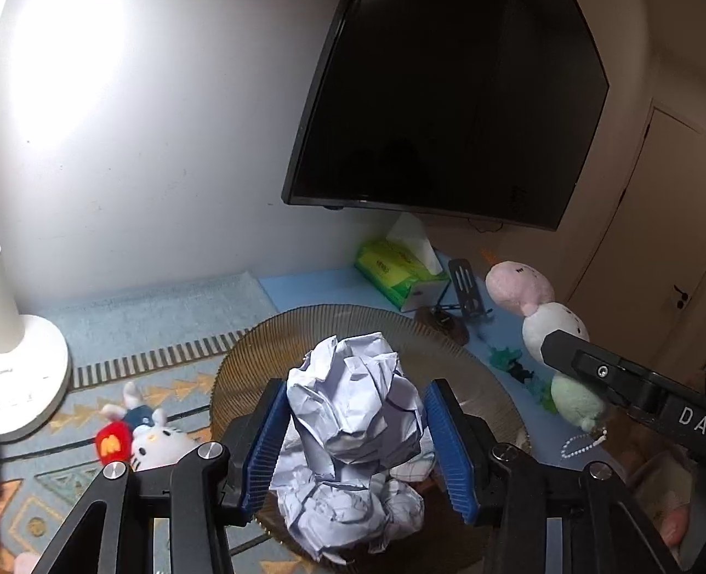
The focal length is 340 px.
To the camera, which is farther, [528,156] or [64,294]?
[528,156]

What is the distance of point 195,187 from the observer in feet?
1.113

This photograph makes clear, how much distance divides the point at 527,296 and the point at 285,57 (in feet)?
1.124

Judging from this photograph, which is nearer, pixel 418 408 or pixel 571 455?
pixel 418 408

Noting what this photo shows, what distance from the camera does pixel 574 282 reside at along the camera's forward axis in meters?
2.094

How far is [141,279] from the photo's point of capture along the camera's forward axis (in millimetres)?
349

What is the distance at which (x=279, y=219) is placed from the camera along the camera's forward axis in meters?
0.441

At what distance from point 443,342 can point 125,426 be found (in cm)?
30.9

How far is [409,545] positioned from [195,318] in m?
0.320

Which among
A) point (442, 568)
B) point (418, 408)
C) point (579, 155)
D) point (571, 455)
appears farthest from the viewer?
point (579, 155)

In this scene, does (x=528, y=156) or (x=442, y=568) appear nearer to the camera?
(x=442, y=568)

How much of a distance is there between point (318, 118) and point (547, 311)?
242mm

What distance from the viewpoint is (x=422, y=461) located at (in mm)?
219

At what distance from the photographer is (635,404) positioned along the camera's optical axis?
0.078m

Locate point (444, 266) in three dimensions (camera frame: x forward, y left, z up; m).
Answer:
(0.556, -0.155, 0.036)

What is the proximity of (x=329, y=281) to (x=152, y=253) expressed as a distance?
27.2 centimetres

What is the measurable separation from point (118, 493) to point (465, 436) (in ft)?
0.294

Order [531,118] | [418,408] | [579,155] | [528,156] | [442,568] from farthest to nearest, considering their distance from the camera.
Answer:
[579,155]
[528,156]
[531,118]
[442,568]
[418,408]

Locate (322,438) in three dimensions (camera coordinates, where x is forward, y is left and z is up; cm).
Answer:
(10.1, 1.0, -4.9)

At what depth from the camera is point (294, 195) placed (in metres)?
0.308

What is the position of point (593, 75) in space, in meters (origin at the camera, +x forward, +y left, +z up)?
(0.554, -0.597, 0.537)

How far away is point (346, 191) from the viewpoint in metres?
0.344

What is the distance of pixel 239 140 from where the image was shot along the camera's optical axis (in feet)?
1.116
